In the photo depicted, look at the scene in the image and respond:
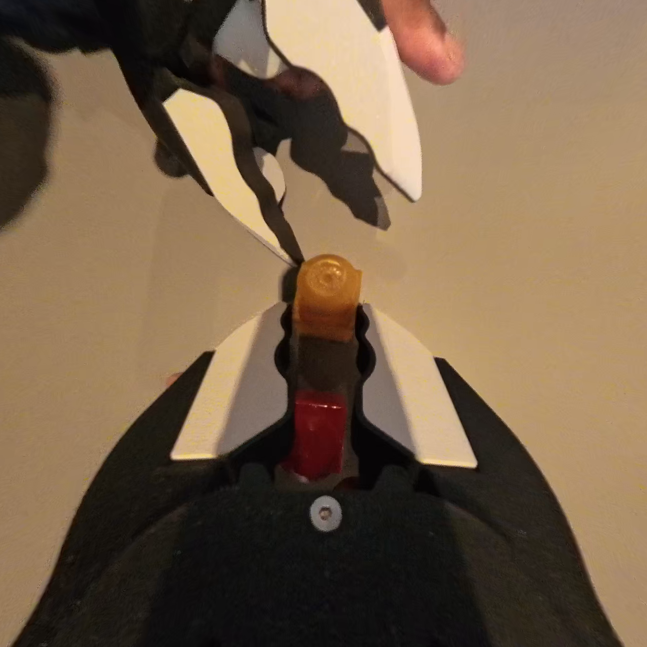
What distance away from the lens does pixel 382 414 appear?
0.243ft

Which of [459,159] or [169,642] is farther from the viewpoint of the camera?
[459,159]

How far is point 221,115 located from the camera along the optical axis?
11.5 cm

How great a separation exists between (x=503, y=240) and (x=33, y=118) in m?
0.34

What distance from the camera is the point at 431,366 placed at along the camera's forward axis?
0.298 ft

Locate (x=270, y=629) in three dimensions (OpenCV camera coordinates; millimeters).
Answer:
(-7, 43, 38)

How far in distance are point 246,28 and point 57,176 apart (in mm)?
177

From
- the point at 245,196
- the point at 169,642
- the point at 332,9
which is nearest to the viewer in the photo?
the point at 169,642

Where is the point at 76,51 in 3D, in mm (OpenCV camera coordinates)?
(-184, -202, 202)

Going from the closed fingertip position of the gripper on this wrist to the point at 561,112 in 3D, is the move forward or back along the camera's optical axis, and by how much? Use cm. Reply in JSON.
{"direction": "forward", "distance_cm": 3.5}

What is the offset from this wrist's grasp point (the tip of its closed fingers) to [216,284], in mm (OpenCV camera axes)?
(-71, -17, 34)

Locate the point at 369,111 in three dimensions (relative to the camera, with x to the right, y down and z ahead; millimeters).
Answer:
(17, -77, 99)

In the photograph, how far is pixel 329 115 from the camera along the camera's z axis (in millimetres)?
187

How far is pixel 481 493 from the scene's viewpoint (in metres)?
0.06

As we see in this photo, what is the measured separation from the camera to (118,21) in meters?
0.10

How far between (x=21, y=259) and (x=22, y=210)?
35 mm

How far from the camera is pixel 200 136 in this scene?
0.12m

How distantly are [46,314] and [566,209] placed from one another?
347 mm

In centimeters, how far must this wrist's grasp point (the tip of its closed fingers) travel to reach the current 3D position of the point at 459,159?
13.9

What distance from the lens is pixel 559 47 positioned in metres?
0.18

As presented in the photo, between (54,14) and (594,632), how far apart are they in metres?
0.37

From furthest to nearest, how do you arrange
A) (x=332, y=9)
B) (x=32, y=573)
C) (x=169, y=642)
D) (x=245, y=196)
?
(x=32, y=573) → (x=245, y=196) → (x=332, y=9) → (x=169, y=642)

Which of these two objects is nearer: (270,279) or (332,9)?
(332,9)

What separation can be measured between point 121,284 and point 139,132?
0.360 feet

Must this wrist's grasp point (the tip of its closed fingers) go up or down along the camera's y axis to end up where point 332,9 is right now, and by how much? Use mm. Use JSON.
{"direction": "up", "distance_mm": 92}

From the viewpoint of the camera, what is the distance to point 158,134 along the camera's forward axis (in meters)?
0.13
